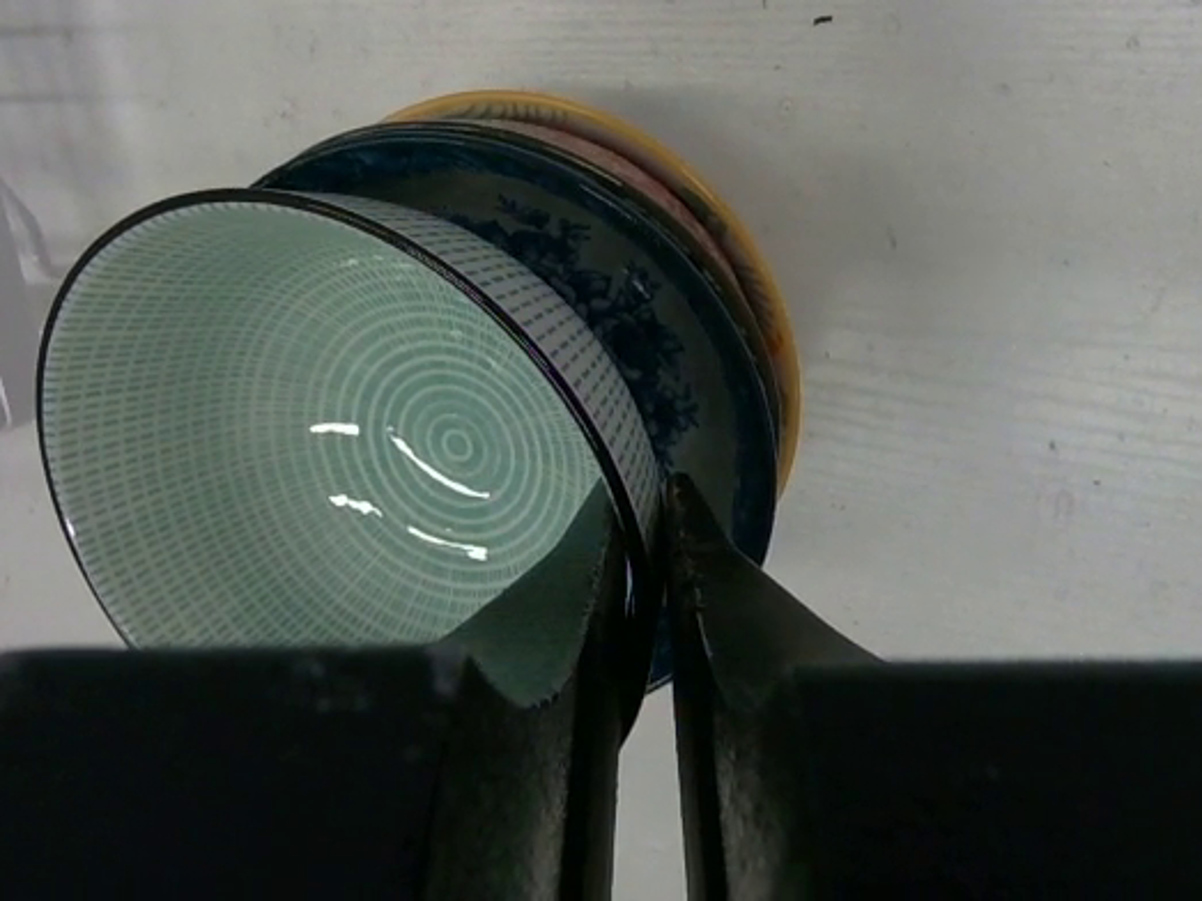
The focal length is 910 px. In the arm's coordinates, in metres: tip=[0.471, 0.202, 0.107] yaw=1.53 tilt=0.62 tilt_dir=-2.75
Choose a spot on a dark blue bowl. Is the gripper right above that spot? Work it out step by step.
Dark blue bowl: at (674, 293)
Spot straight below the gripper: (656, 461)
Error right in the image ≈ 0.001 m
Error up in the image ≈ 0.028 m
Image right, in the arm's axes = (cos(yaw), sin(yaw)) = (cos(1.53), sin(1.53)) = (0.041, 0.999)
Image up, in the arm's axes = (-sin(yaw), cos(yaw)) = (-0.999, 0.041)
Move = error right × image right + error up × image up = 0.001 × (0.041, 0.999) + 0.028 × (-0.999, 0.041) = (-0.028, 0.002) m
Target = tip + move = (0.471, 0.202) + (-0.028, 0.002) = (0.443, 0.204) m
Distance to move = √((-0.028)² + 0.002²) = 0.028 m
Lined up (within 0.02 m)? 0.028 ≥ 0.02, so no
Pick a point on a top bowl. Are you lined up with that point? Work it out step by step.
Top bowl: at (341, 442)
Spot straight below the gripper: (656, 461)
Error right in the image ≈ -0.065 m
Error up in the image ≈ -0.006 m, ignoring height (the point only appears above the landing spot because of the viewpoint)
Image right, in the arm's axes = (cos(yaw), sin(yaw)) = (cos(1.53), sin(1.53)) = (0.041, 0.999)
Image up, in the arm's axes = (-sin(yaw), cos(yaw)) = (-0.999, 0.041)
Move = error right × image right + error up × image up = -0.065 × (0.041, 0.999) + (-0.006) × (-0.999, 0.041) = (0.003, -0.065) m
Target = tip + move = (0.471, 0.202) + (0.003, -0.065) = (0.474, 0.137) m
Distance to move = √(0.003² + (-0.065)²) = 0.065 m
Lined up (within 0.02 m)? 0.065 ≥ 0.02, so no
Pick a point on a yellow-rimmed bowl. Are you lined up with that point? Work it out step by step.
Yellow-rimmed bowl: at (775, 334)
Spot straight below the gripper: (656, 461)
Error right in the image ≈ 0.014 m
Error up in the image ≈ 0.015 m
Image right, in the arm's axes = (cos(yaw), sin(yaw)) = (cos(1.53), sin(1.53)) = (0.041, 0.999)
Image up, in the arm's axes = (-sin(yaw), cos(yaw)) = (-0.999, 0.041)
Move = error right × image right + error up × image up = 0.014 × (0.041, 0.999) + 0.015 × (-0.999, 0.041) = (-0.014, 0.015) m
Target = tip + move = (0.471, 0.202) + (-0.014, 0.015) = (0.457, 0.217) m
Distance to move = √((-0.014)² + 0.015²) = 0.021 m
Lined up (within 0.02 m)? 0.021 ≥ 0.02, so no
